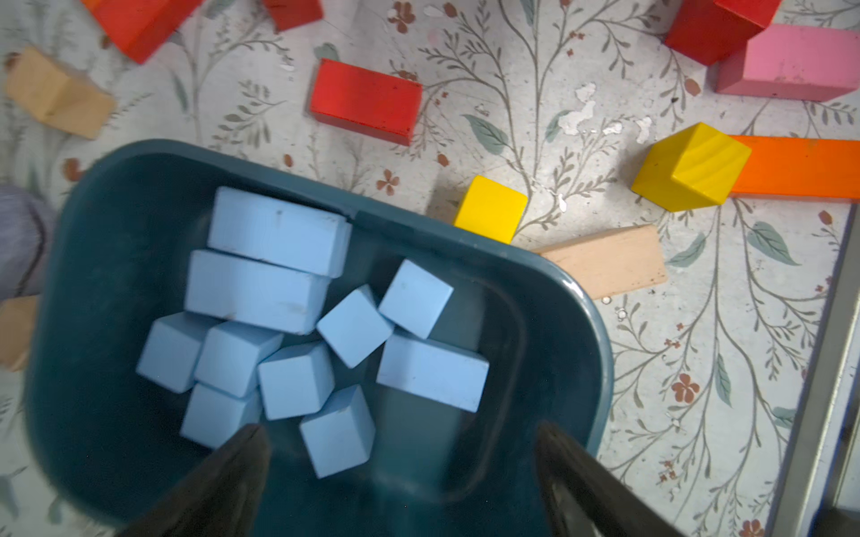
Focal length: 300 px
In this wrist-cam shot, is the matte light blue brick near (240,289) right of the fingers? no
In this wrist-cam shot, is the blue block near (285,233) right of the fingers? no
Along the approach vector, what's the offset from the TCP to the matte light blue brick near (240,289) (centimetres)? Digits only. 6.9
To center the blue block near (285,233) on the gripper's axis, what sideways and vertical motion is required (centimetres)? 6.1 left / 3.4 up
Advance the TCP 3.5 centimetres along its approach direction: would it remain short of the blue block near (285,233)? yes
